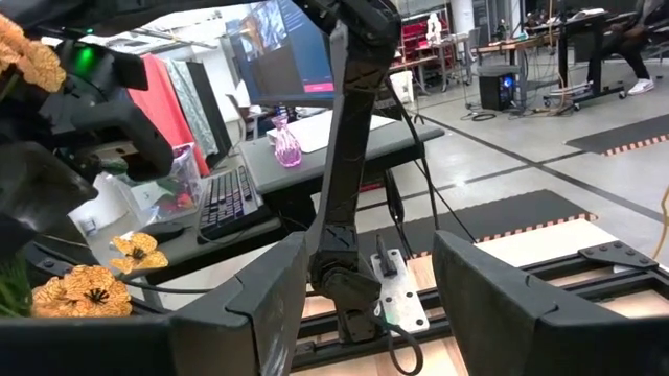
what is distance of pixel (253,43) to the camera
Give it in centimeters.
98cm
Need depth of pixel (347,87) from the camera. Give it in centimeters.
33cm
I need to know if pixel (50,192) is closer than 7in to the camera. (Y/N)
N
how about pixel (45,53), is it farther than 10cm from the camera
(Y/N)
Y
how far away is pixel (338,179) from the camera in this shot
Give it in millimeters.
366mm
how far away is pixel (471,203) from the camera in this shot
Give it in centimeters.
248cm
